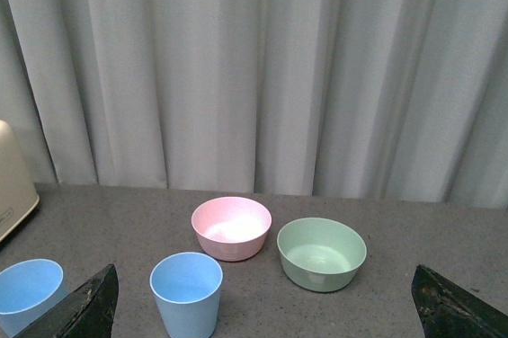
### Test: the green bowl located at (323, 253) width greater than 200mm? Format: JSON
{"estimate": false}

